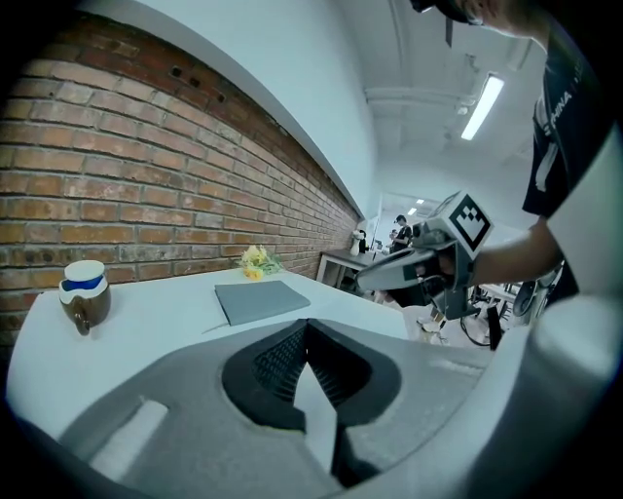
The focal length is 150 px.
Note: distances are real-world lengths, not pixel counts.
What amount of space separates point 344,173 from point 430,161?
2743 mm

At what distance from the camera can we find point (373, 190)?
2.953 m

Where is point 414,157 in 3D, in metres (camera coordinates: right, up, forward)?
(2.261, 1.902, 2.444)

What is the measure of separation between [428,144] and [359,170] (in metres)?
2.331

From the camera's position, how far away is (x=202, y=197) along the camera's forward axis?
0.447 meters

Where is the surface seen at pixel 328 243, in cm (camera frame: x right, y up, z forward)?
(24.1, 4.3, 169.0)

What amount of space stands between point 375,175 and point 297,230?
2.789 meters

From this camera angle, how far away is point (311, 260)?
140.3cm

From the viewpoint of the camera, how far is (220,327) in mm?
228

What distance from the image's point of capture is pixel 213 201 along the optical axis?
1.595 feet

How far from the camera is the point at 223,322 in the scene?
0.803ft

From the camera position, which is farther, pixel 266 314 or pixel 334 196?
pixel 334 196

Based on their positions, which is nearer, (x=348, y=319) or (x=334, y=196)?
(x=348, y=319)

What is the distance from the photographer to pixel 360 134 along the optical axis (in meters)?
1.407

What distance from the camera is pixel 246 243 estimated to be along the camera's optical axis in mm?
679

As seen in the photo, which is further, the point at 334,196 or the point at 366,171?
the point at 366,171

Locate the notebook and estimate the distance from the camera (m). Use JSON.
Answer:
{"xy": [261, 299], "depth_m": 0.350}

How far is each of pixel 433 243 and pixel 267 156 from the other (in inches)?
29.36
